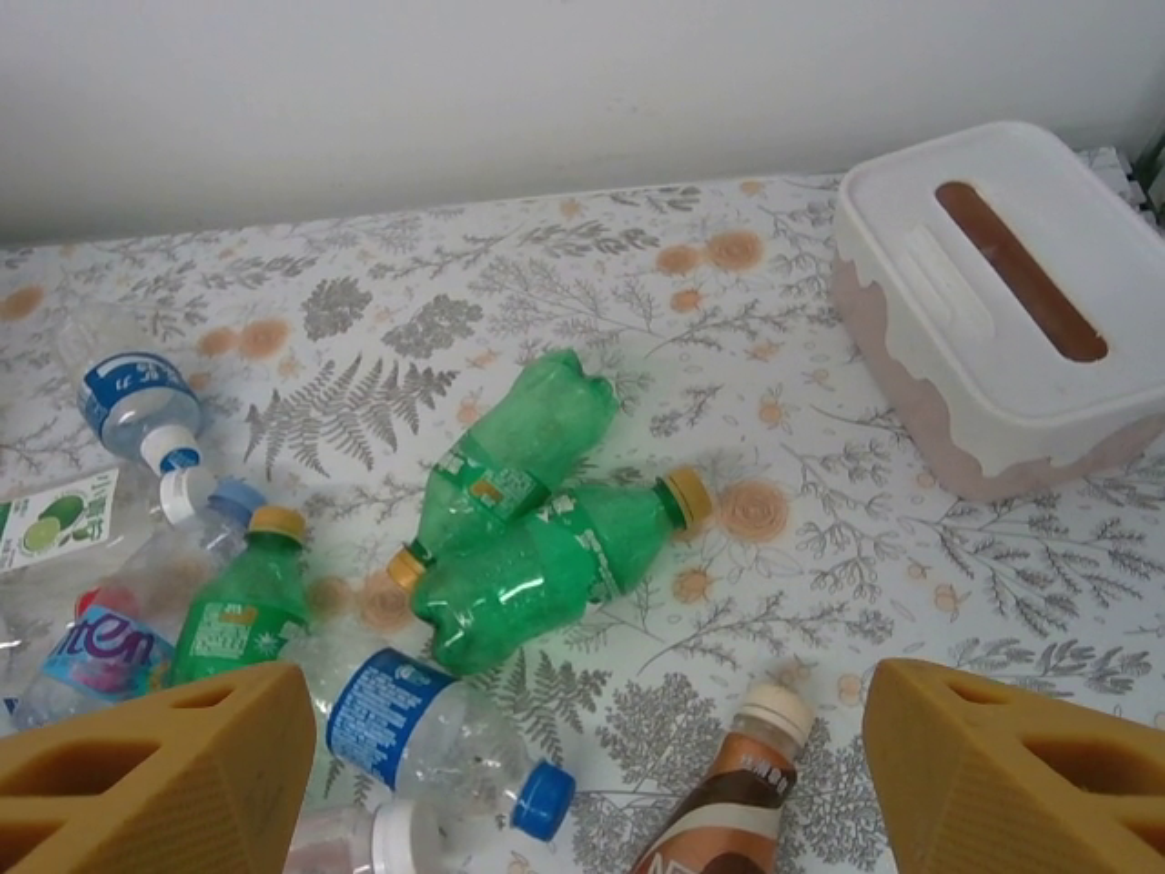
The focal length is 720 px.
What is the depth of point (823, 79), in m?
0.528
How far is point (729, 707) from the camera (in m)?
0.356
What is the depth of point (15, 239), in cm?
71.8
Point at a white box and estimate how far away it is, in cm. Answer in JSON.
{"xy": [1002, 292], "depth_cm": 35.1}
